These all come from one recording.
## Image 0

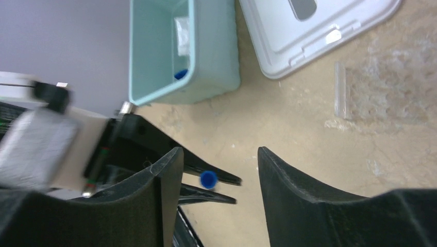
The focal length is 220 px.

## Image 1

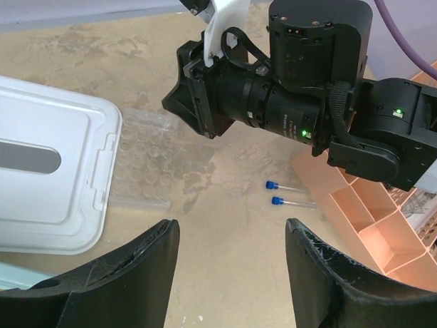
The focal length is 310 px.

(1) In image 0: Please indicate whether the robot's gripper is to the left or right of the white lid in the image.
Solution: left
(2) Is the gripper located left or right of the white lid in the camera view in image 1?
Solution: right
